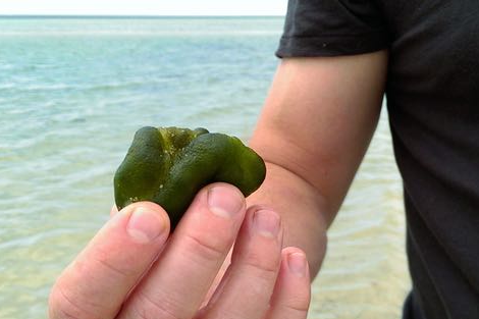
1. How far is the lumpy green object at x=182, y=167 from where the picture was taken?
29.5 centimetres
